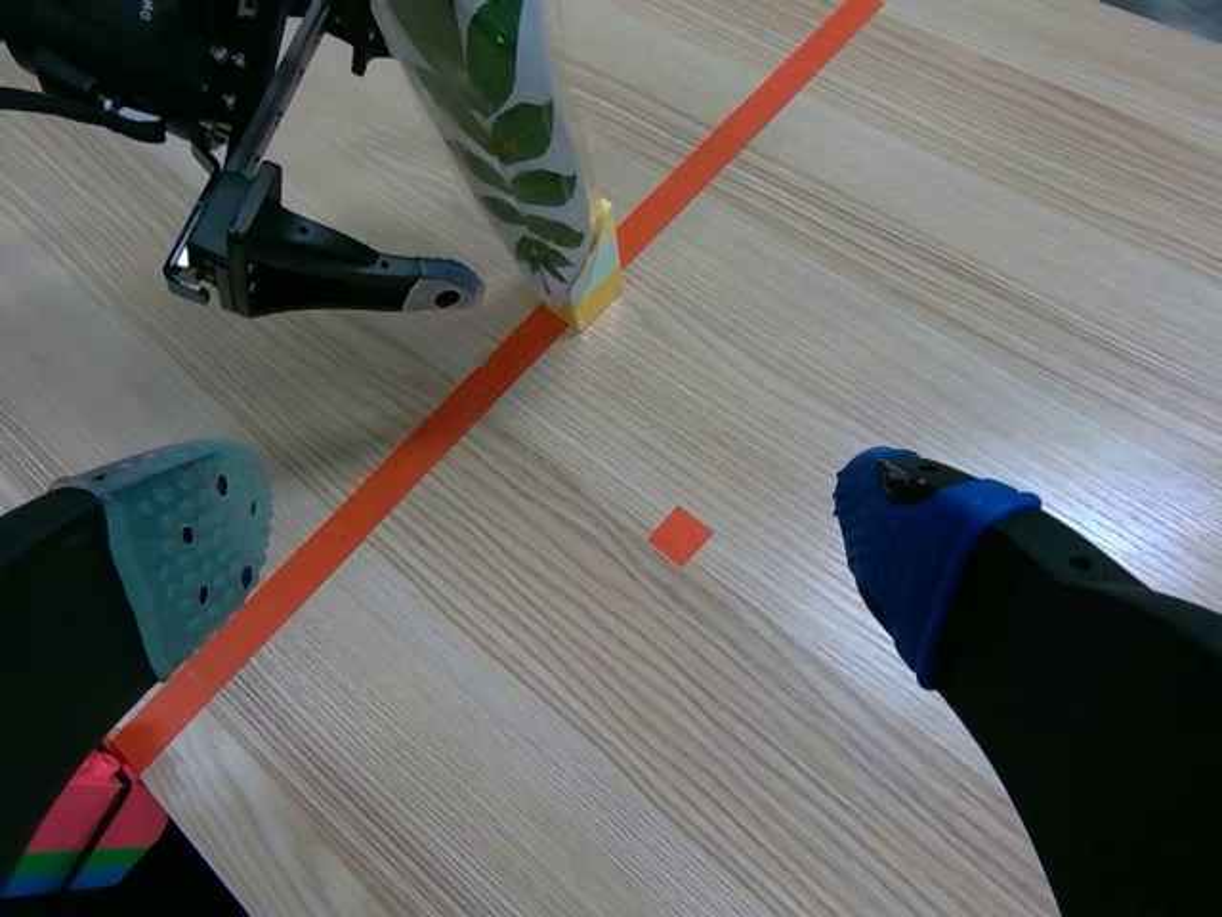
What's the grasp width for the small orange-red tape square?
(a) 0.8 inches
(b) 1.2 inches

(a) 0.8 inches

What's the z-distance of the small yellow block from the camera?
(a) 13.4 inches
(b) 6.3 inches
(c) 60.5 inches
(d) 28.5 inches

(a) 13.4 inches

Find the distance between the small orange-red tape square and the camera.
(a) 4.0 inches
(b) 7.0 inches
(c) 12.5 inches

(c) 12.5 inches

